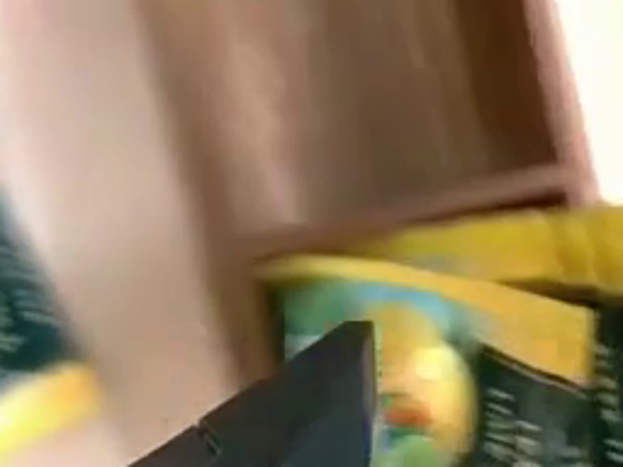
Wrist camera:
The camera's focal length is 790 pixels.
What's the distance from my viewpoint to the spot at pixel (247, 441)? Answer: 2.9 inches.
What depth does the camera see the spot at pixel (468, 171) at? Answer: 8.2 inches.
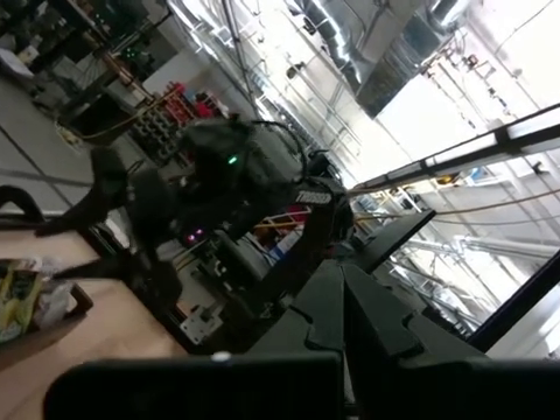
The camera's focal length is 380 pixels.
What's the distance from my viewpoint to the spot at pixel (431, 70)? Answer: 110.1 inches.
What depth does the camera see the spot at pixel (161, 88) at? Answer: 160.2 inches.
